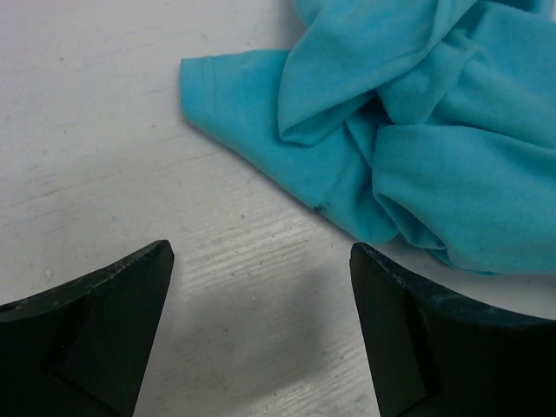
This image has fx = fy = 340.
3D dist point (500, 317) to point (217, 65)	17 centimeters
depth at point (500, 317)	7 centimeters
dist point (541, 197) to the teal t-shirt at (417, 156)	5 centimeters
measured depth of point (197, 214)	18 centimeters
